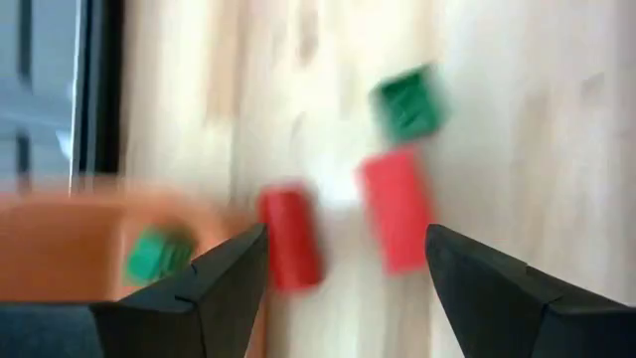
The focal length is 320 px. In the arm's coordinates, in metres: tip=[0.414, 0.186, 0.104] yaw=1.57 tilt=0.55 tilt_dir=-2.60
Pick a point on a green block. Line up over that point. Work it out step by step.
Green block: pixel (407, 104)
Going straight down, the gripper lands at: (376, 232)
Offset right in the picture ≈ 0.018 m
Offset up in the picture ≈ 0.067 m
Picture right, in the arm's axes = (cos(yaw), sin(yaw)) = (cos(1.57), sin(1.57)) = (0.001, 1.000)
Picture up, in the arm's axes = (-sin(yaw), cos(yaw)) = (-1.000, 0.001)
Move = offset right * picture right + offset up * picture up = 0.018 * (0.001, 1.000) + 0.067 * (-1.000, 0.001) = (-0.067, 0.018) m
Target = tip + move = (0.414, 0.186) + (-0.067, 0.018) = (0.347, 0.204) m
Length of the move = sqrt((-0.067)^2 + 0.018^2) = 0.069 m
Lined up before moving (within 0.02 m)? 0.069 >= 0.02, so no
